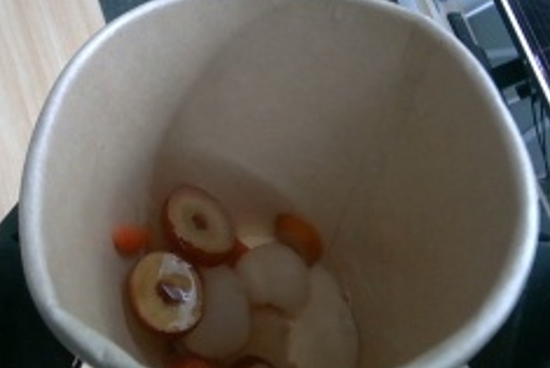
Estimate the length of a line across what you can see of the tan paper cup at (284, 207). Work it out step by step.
True size ≈ 6.9 cm
Opposite edges: (22, 207), (534, 207)
Size in pixels = 534 - 22 = 512 px
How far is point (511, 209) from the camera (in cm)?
7.0
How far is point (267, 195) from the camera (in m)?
0.141
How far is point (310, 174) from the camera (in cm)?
13.1
